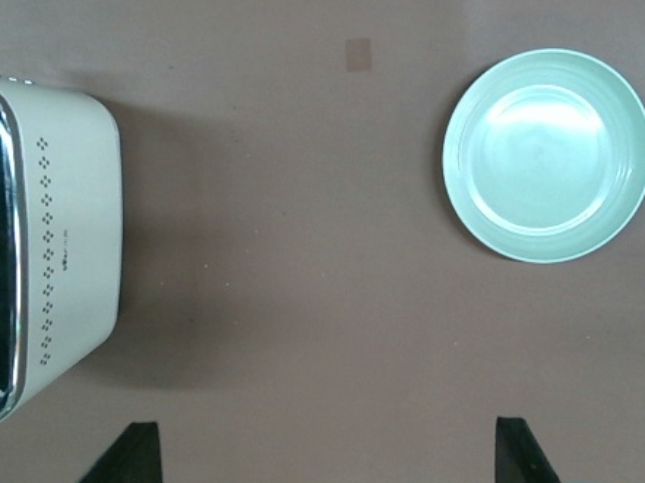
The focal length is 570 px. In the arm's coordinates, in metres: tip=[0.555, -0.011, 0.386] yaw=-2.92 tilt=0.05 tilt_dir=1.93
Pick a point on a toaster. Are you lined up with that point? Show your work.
Toaster: at (9, 169)
Where the gripper would land: (354, 226)
Error right in the image ≈ -0.217 m
Error up in the image ≈ 0.070 m
Image right, in the arm's axes = (cos(yaw), sin(yaw)) = (cos(-2.92), sin(-2.92)) = (-0.976, -0.220)
Image up, in the arm's axes = (-sin(yaw), cos(yaw)) = (0.220, -0.976)
Move = error right × image right + error up × image up = -0.217 × (-0.976, -0.220) + 0.070 × (0.220, -0.976) = (0.227, -0.021) m
Target = tip + move = (0.555, -0.011) + (0.227, -0.021) = (0.782, -0.032) m
Distance to move = √(0.227² + (-0.021)²) = 0.228 m
Lined up (within 0.02 m)? 0.228 ≥ 0.02, so no
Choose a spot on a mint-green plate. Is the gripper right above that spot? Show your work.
Mint-green plate: at (549, 132)
Where the gripper would land: (354, 226)
Error right in the image ≈ 0.189 m
Error up in the image ≈ 0.087 m
Image right, in the arm's axes = (cos(yaw), sin(yaw)) = (cos(-2.92), sin(-2.92)) = (-0.976, -0.220)
Image up, in the arm's axes = (-sin(yaw), cos(yaw)) = (0.220, -0.976)
Move = error right × image right + error up × image up = 0.189 × (-0.976, -0.220) + 0.087 × (0.220, -0.976) = (-0.165, -0.126) m
Target = tip + move = (0.555, -0.011) + (-0.165, -0.126) = (0.390, -0.137) m
Distance to move = √((-0.165)² + (-0.126)²) = 0.208 m
Lined up (within 0.02 m)? 0.208 ≥ 0.02, so no
